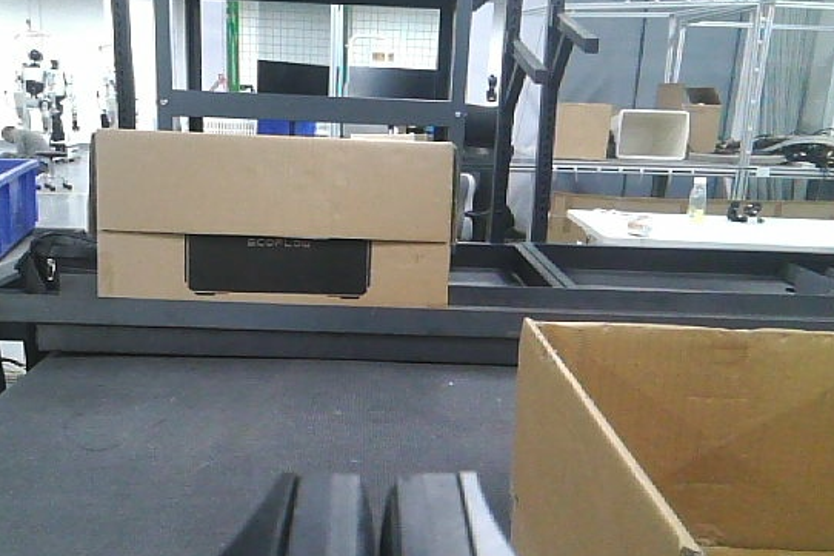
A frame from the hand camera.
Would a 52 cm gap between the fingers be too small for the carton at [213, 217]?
no
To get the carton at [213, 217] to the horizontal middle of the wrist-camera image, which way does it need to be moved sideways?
right
